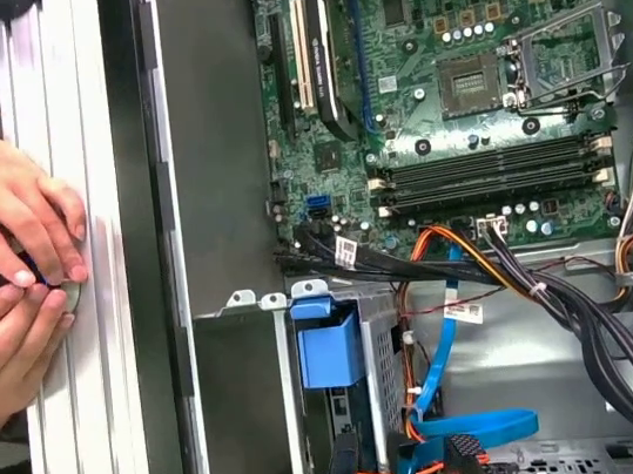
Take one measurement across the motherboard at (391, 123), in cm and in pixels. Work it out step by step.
Physical span ≈ 25.6 cm
Edges: (267, 123), (614, 123)
Span in pixels = 614 − 267 = 347 px
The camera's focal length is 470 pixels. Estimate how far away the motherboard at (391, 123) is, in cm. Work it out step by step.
Depth = focal length × physical span / span in pixels = 470 × 25.6 / 347 = 34.7 cm
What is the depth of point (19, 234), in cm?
38.4
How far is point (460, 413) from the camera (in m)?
0.351
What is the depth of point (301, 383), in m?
0.217
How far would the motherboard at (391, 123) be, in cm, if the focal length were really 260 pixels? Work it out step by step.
Depth = focal length × physical span / span in pixels = 260 × 25.6 / 347 = 19.2 cm
